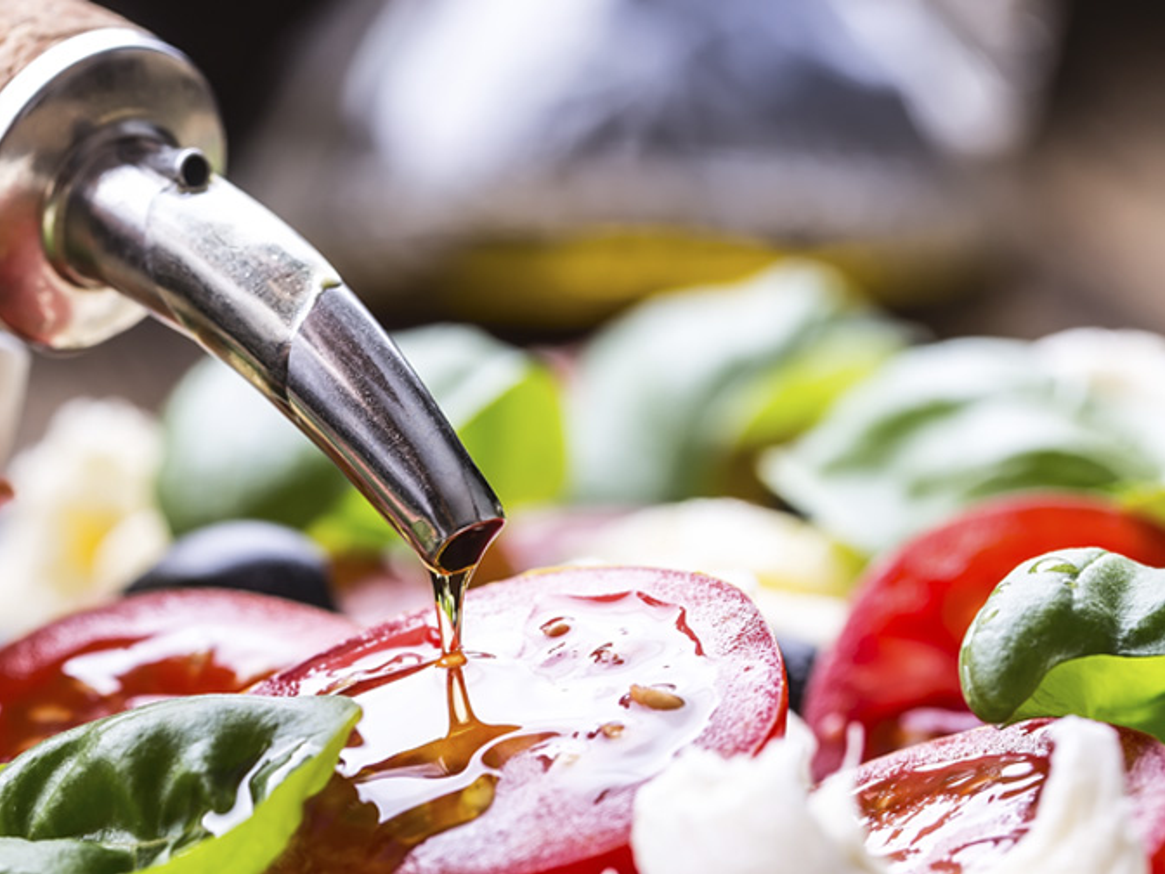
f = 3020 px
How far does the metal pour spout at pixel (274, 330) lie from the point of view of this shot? 27.9 cm.
